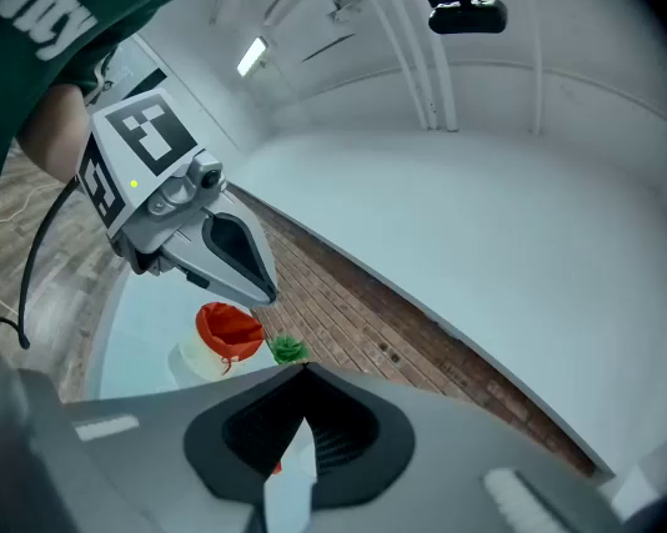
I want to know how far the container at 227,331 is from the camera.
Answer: 49 cm
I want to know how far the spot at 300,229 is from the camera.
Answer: 153 cm
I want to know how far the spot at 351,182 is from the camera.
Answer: 137 cm
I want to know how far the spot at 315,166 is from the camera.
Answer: 179 cm
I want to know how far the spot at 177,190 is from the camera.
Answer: 10 cm
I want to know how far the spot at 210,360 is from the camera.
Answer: 35 cm
